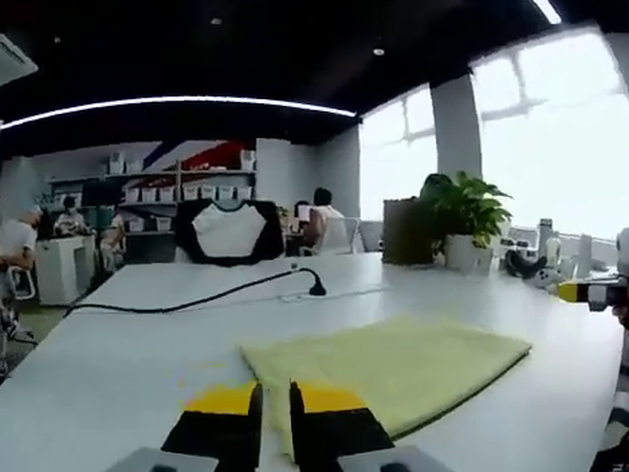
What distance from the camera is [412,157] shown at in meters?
3.53

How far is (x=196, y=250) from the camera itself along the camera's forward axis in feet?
3.52

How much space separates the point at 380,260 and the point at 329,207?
2.04 m

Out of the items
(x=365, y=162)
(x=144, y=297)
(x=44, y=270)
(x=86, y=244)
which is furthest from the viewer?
(x=365, y=162)

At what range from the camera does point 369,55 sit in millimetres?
2720

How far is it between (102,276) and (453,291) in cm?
399.7

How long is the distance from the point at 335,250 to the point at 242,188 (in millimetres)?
2911

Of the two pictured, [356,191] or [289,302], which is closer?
[289,302]

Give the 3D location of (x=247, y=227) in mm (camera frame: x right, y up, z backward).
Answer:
(-295, 40, -1220)

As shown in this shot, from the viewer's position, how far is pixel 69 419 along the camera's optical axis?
13.7 cm

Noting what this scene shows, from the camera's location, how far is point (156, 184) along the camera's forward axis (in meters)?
4.64

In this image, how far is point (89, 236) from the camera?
117.89 inches

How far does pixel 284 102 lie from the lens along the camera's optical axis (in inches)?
148.39

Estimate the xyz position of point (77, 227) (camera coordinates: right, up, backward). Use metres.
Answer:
(-3.469, 0.205, -3.073)

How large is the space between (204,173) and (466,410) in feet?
17.58

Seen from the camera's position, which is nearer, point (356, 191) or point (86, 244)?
point (86, 244)

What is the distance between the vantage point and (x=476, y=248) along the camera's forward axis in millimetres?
914

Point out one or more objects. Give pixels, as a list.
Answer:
- black cable (199, 301)
